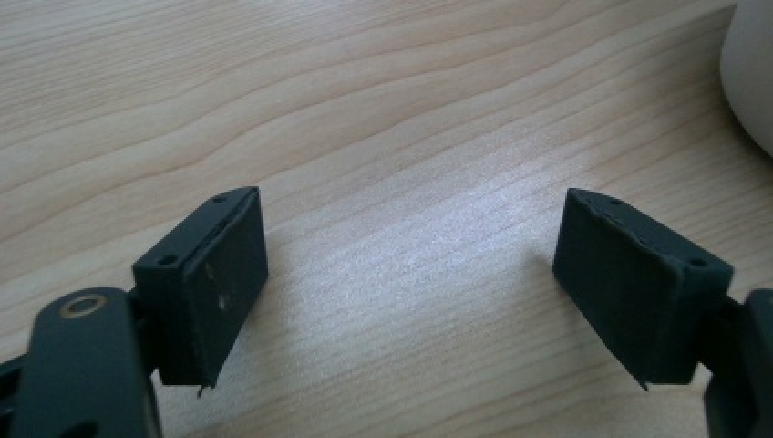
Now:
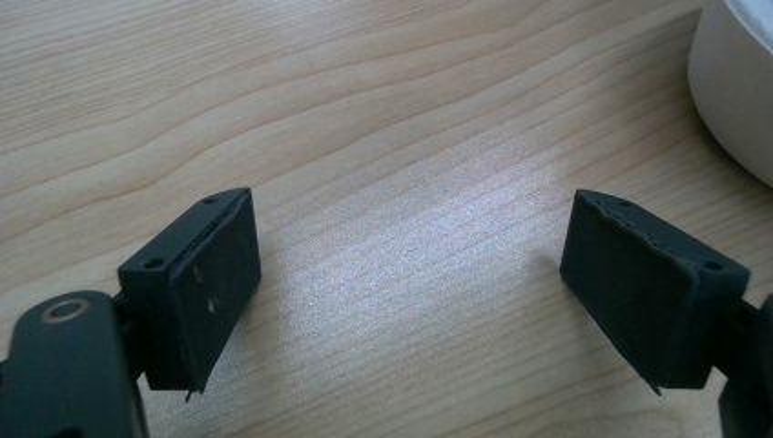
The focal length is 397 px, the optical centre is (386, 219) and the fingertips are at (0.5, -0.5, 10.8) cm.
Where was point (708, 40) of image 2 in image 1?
[741, 35]
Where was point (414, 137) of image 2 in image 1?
[449, 124]
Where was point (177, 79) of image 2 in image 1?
[219, 63]
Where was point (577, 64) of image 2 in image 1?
[609, 57]
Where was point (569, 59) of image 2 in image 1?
[601, 51]
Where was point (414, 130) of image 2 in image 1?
[449, 117]
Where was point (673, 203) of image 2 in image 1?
[703, 194]
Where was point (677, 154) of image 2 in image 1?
[708, 145]
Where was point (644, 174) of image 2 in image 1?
[675, 164]
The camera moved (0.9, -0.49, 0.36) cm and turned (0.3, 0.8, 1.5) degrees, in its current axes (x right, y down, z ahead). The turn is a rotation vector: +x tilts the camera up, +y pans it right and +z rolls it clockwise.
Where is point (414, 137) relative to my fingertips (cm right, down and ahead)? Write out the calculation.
Same point in image 1: (449, 124)
Lens distortion: small
With the camera's turn undone = (449, 124) rotated by (-0.3, -0.8, -1.5) degrees = (441, 125)
Disparity in x = 441 - 414 = 27 px
Pixels from centre = 441 - 386 = 55 px
Depth = (focal length × move right - pixels from centre × move ahead) / disparity = (397 × 0.9 - 55 × 0.36) / 27 = (357.3 - 19.8) / 27 = 337.5 / 27 = 12.5 cm
Right of the camera = (x - centre x) × depth / focal length = (414 - 386) × 12.5 / 397 = 0.9 cm
Down from the camera = (y - centre y) × depth / focal length = (137 - 219) × 12.5 / 397 = -2.6 cm
Offset = (right, down, depth) - fingertips = (0.9, -2.6, 12.5) - (0.5, -0.5, 10.8) = (0.4, -2.1, 1.7) cm
Would closing now pinch that exact spot? no
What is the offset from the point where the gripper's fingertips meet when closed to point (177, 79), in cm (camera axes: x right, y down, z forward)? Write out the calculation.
Same point in image 1: (219, 63)
Lens distortion: small
With the camera's turn undone = (219, 63) rotated by (-0.3, -0.8, -1.5) degrees = (209, 69)
Disparity in x = 209 - 177 = 32 px
Pixels from centre = 209 - 386 = -177 px
Depth = (focal length × move right - pixels from centre × move ahead) / disparity = (397 × 0.9 - (-177) × 0.36) / 32 = (357.3 - (-63.72)) / 32 = 421.02 / 32 = 13.2 cm
Right of the camera = (x - centre x) × depth / focal length = (177 - 386) × 13.2 / 397 = -6.9 cm
Down from the camera = (y - centre y) × depth / focal length = (79 - 219) × 13.2 / 397 = -4.7 cm
Offset = (right, down, depth) - fingertips = (-6.9, -4.7, 13.2) - (0.5, -0.5, 10.8) = (-7.4, -4.2, 2.4) cm
Would closing now pinch that exact spot? no
